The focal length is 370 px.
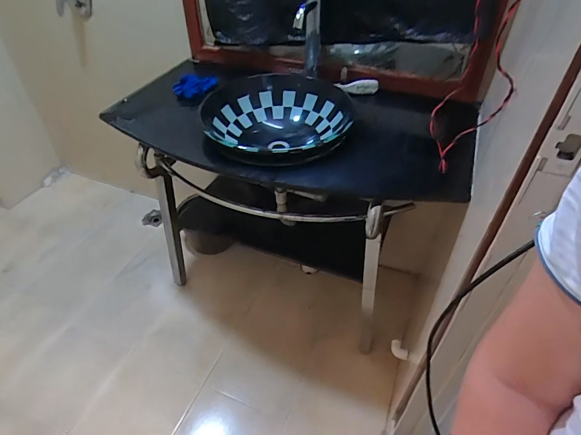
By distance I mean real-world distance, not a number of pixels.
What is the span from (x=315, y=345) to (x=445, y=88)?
38.59 inches

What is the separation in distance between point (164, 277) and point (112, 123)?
74.7cm

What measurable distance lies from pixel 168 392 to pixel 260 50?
1.151 meters

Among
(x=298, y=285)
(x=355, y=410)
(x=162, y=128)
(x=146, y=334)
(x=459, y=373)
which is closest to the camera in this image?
(x=459, y=373)

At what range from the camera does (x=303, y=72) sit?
1169 millimetres

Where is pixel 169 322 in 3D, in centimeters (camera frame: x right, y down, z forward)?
(-46.1, 39.9, 143.1)

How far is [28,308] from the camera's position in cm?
148.4

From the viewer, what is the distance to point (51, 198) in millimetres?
1801

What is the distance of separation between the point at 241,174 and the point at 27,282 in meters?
1.247

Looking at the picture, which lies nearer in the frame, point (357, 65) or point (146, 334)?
point (357, 65)

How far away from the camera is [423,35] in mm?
934

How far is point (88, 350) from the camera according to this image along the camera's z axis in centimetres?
133.3

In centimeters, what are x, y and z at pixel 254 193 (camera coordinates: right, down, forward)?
(-11.1, -7.4, 115.8)

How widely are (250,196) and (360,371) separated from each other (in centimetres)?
74.6

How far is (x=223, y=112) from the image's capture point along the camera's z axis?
101.6cm

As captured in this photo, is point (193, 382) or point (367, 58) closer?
point (367, 58)

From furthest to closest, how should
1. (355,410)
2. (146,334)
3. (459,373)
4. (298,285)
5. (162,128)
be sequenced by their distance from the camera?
(298,285), (146,334), (355,410), (162,128), (459,373)

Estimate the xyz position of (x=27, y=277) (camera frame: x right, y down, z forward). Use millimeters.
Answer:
(-1097, 251, 1569)

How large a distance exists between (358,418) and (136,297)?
0.911 metres

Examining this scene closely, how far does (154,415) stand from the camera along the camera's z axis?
1222mm

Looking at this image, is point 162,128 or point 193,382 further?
point 193,382

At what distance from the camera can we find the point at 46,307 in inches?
59.30

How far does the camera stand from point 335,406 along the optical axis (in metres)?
1.261
